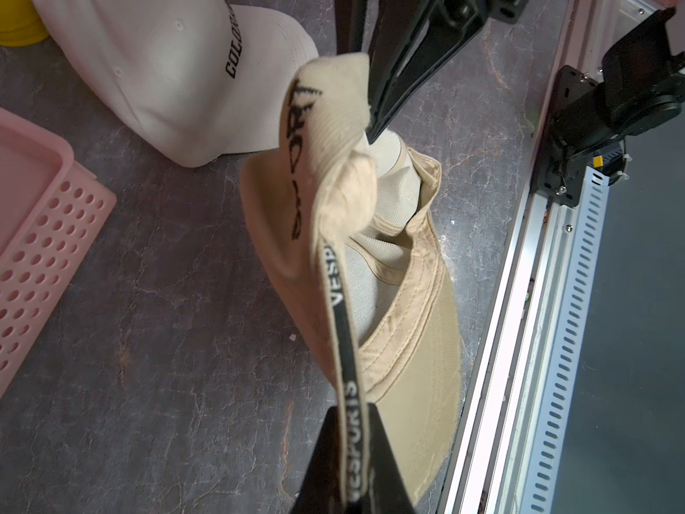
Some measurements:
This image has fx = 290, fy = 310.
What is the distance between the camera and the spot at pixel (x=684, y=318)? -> Roughly 397 mm
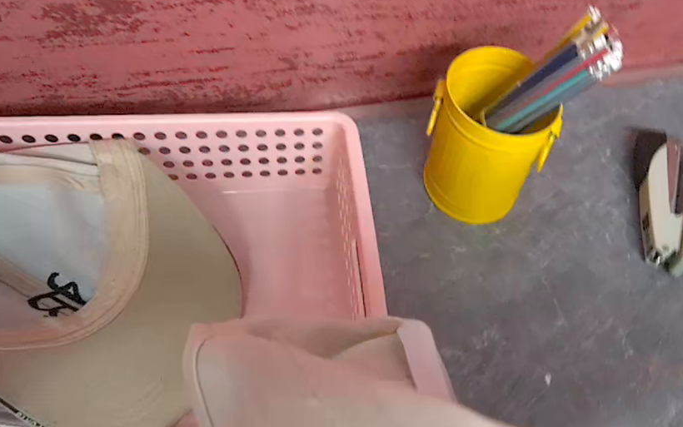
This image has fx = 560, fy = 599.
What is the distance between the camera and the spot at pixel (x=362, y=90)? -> Roughly 588 mm
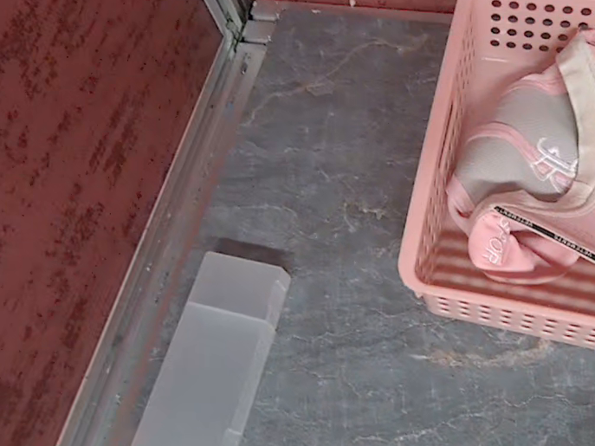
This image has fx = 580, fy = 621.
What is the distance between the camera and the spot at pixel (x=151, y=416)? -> Roughly 455 mm
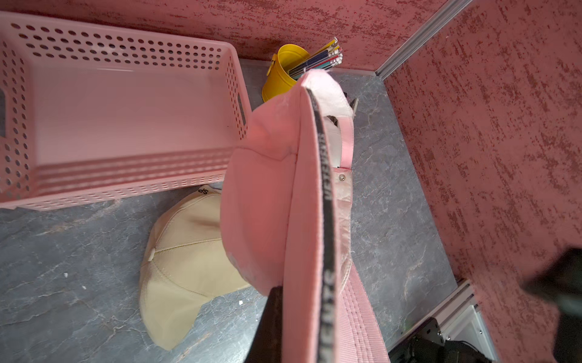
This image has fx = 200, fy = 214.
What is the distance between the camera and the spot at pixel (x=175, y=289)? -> Roughly 269 mm
